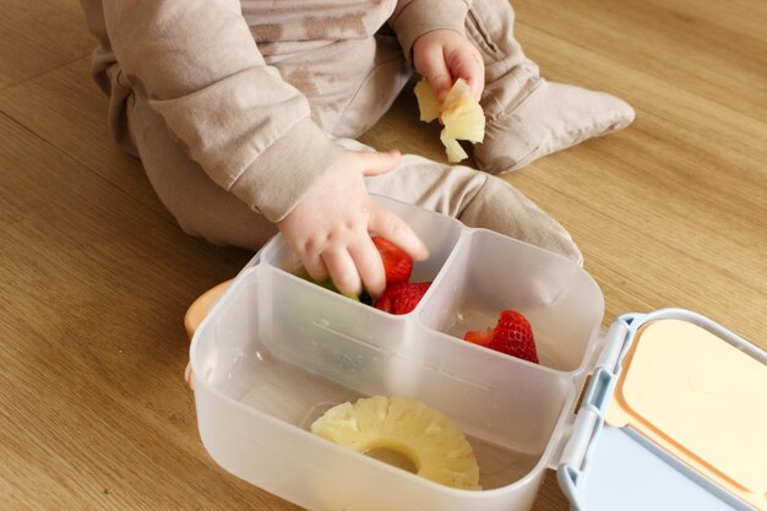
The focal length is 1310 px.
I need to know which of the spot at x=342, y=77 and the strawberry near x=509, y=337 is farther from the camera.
Of the spot at x=342, y=77 and the strawberry near x=509, y=337, the one with the larger depth is the spot at x=342, y=77.
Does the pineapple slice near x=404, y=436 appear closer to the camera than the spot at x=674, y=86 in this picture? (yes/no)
yes
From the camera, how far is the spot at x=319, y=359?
The distance from the camera to the spot at x=319, y=359 is 70.2 centimetres.
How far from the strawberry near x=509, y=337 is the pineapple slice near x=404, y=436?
Going straight from the pineapple slice near x=404, y=436 to the strawberry near x=509, y=337 covers 7.6 centimetres.
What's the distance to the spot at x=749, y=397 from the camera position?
From the look of it, the spot at x=749, y=397 is 64.2 centimetres from the camera.
